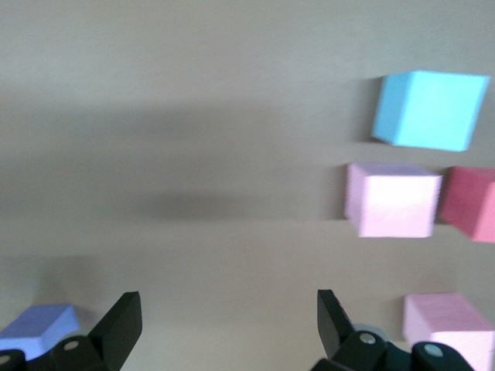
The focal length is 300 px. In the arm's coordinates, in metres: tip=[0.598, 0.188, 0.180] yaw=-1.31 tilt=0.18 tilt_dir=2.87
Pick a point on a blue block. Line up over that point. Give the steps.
Blue block: pixel (428, 110)
Where the gripper would land: (253, 196)
Error right in the picture ≈ 0.154 m
Error up in the picture ≈ 0.096 m
Picture right, in the arm's axes = (cos(yaw), sin(yaw)) = (cos(-1.31), sin(-1.31)) = (0.258, -0.966)
Picture up, in the arm's axes = (-sin(yaw), cos(yaw)) = (0.966, 0.258)
Move = error right × picture right + error up × picture up = 0.154 × (0.258, -0.966) + 0.096 × (0.966, 0.258) = (0.132, -0.124) m
Target = tip + move = (0.598, 0.188) + (0.132, -0.124) = (0.730, 0.064) m
Distance to move = √(0.132² + (-0.124)²) = 0.181 m
Lined up before moving (within 0.02 m)? 0.181 ≥ 0.02, so no
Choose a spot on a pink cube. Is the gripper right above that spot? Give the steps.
Pink cube: pixel (392, 196)
Where the gripper would land: (253, 196)
Error right in the picture ≈ 0.132 m
Error up in the picture ≈ 0.019 m
Picture right, in the arm's axes = (cos(yaw), sin(yaw)) = (cos(-1.31), sin(-1.31)) = (0.258, -0.966)
Picture up, in the arm's axes = (-sin(yaw), cos(yaw)) = (0.966, 0.258)
Move = error right × picture right + error up × picture up = 0.132 × (0.258, -0.966) + 0.019 × (0.966, 0.258) = (0.052, -0.123) m
Target = tip + move = (0.598, 0.188) + (0.052, -0.123) = (0.650, 0.065) m
Distance to move = √(0.052² + (-0.123)²) = 0.134 m
Lined up (within 0.02 m)? 0.134 ≥ 0.02, so no
